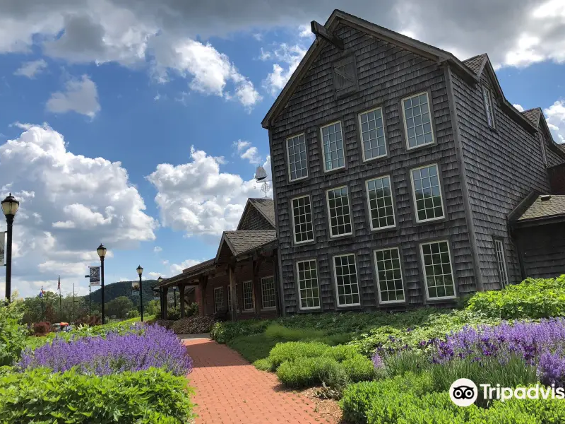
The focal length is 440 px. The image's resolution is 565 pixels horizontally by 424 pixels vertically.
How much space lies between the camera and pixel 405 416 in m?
4.65

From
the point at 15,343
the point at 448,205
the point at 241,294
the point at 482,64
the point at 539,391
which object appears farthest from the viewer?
the point at 241,294

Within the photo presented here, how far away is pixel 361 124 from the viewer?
1704 centimetres

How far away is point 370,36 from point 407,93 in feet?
9.57

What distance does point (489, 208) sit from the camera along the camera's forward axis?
15381 millimetres

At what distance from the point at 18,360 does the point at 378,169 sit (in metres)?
12.4

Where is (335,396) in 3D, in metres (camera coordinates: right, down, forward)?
(0.85, 2.97, 7.14)

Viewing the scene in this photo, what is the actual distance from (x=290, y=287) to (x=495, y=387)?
13.4 meters

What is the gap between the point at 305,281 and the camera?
59.9 feet

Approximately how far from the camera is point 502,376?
17.9ft

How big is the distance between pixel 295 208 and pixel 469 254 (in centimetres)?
744

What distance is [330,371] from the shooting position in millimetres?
7810

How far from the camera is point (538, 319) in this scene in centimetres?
947

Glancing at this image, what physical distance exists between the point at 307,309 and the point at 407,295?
4.41 m

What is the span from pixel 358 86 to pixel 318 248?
654 cm

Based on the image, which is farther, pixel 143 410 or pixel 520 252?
pixel 520 252

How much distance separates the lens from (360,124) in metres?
17.0

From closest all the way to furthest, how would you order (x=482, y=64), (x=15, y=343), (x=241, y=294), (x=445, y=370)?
(x=445, y=370) < (x=15, y=343) < (x=482, y=64) < (x=241, y=294)

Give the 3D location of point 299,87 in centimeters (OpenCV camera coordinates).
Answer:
(72, -535, 1907)

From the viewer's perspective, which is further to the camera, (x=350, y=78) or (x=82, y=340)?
(x=350, y=78)

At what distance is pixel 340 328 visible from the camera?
1314 centimetres

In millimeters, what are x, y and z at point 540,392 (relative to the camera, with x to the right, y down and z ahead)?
(2955, 2065, 5011)
